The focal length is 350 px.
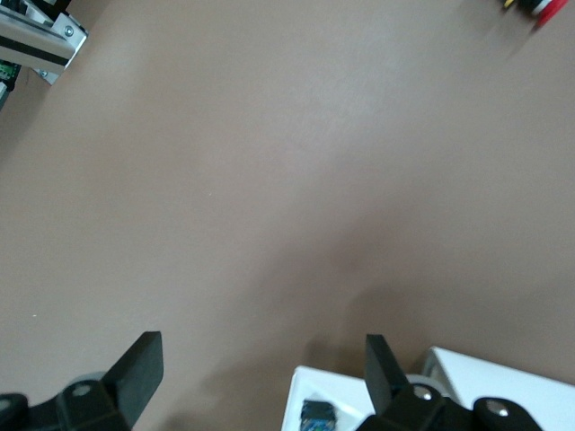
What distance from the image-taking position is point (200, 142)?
1.381 feet

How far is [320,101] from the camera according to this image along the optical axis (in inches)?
15.50

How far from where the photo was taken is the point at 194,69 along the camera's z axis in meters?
0.406

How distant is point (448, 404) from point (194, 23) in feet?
1.423

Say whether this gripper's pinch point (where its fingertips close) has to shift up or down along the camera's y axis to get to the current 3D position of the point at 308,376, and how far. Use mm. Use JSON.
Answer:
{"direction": "down", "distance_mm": 104}

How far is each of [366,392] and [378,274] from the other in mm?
137

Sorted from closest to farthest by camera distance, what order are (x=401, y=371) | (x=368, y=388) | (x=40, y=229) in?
(x=401, y=371), (x=368, y=388), (x=40, y=229)

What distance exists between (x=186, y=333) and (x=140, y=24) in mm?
393

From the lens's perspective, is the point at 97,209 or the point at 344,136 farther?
the point at 97,209

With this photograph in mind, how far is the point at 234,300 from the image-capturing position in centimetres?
45.4

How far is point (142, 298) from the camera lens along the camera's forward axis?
47.2cm

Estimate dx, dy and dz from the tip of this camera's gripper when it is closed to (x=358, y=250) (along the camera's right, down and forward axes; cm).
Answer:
(9.4, -1.9, 25.5)

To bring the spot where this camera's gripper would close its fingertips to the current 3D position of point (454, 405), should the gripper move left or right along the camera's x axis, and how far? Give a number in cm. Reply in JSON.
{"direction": "right", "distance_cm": 6.2}

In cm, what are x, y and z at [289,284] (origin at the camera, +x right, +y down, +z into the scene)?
(0.0, 8.5, 43.9)

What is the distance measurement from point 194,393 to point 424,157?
439mm

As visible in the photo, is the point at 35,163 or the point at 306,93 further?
the point at 35,163

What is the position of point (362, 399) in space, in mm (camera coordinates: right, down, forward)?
(70, 175, 332)

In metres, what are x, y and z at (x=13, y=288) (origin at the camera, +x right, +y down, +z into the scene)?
(-0.400, 0.104, 0.498)

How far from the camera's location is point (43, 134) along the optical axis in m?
0.447

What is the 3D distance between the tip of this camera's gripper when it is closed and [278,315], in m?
0.293

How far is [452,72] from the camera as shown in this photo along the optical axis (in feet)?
1.212

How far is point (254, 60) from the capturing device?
39.5 centimetres

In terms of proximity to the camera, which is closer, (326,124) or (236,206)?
(326,124)

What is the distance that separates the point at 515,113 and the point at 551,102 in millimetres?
36

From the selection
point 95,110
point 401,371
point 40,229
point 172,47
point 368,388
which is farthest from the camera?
point 40,229

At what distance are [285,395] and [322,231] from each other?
23.5 centimetres

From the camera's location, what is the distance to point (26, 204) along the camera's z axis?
469mm
